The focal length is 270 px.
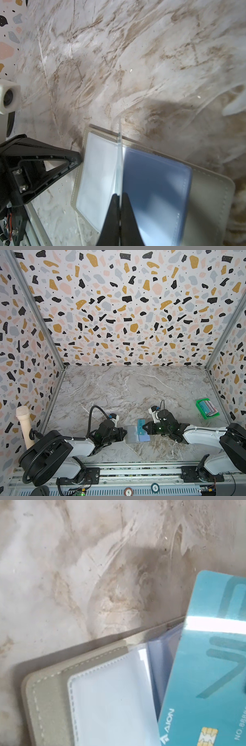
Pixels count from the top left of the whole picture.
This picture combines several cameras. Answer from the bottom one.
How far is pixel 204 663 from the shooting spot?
139 mm

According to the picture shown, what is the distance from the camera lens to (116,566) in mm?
143

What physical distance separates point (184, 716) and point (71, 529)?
0.101m

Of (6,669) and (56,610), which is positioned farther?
(56,610)

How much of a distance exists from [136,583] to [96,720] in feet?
0.242

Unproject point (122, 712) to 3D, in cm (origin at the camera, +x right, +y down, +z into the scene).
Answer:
(-0.1, 3.8, 12.5)

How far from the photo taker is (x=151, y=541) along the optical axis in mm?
173

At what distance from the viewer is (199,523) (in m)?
0.232

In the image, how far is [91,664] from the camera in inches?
4.48

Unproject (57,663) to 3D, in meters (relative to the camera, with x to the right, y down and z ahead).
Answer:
(-0.026, 0.015, 0.104)

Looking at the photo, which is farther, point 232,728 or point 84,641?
point 232,728

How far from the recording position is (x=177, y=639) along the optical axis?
0.528ft

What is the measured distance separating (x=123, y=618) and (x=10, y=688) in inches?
2.74

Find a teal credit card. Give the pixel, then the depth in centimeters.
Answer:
(234,667), 14.1 centimeters

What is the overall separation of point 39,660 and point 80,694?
0.021 m

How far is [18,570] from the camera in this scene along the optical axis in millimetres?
96

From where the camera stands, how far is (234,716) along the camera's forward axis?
14.7 cm

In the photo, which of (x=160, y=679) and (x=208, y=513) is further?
(x=208, y=513)
